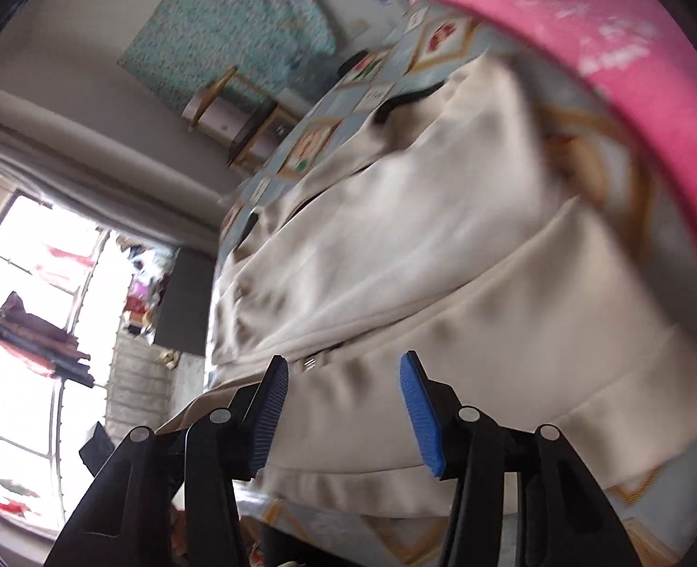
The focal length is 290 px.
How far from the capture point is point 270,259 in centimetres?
34.4

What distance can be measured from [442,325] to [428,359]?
0.023m

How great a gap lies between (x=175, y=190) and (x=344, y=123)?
1570mm

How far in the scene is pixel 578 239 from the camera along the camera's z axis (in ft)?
0.378

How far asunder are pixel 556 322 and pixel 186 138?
2041mm

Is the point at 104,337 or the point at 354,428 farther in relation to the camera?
the point at 104,337

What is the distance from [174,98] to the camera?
140.5 cm

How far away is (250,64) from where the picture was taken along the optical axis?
1.359 metres

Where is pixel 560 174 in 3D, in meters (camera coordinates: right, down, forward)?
(0.129, -0.067, 0.130)

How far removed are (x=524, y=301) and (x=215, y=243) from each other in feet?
5.815

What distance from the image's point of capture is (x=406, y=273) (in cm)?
19.6

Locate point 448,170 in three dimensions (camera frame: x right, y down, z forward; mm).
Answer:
(75, -85, 195)

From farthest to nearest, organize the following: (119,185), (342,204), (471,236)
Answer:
(119,185)
(342,204)
(471,236)

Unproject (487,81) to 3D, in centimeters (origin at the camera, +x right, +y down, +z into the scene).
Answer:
(11.9, -17.3, 17.8)

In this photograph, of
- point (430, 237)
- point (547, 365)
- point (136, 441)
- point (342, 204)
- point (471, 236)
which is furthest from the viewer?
point (342, 204)

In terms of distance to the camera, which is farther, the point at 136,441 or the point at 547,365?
the point at 547,365

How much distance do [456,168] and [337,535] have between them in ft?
1.000

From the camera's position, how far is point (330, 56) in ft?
4.553

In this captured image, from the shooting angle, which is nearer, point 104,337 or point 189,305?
point 189,305

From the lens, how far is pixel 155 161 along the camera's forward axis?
1281 millimetres

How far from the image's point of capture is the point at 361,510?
14.6 centimetres

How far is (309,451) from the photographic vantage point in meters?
0.200

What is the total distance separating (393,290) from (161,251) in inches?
64.73
